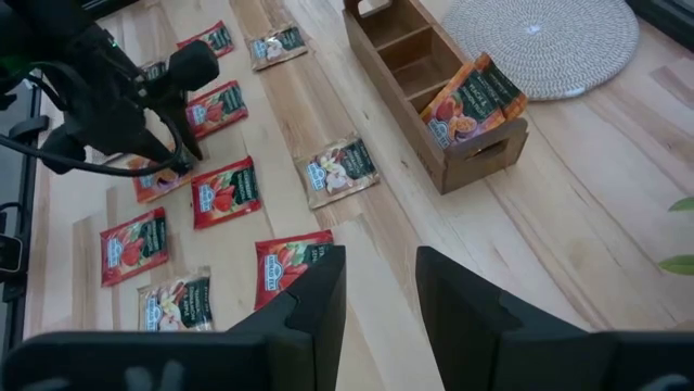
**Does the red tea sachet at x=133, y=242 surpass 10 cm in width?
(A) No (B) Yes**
(A)

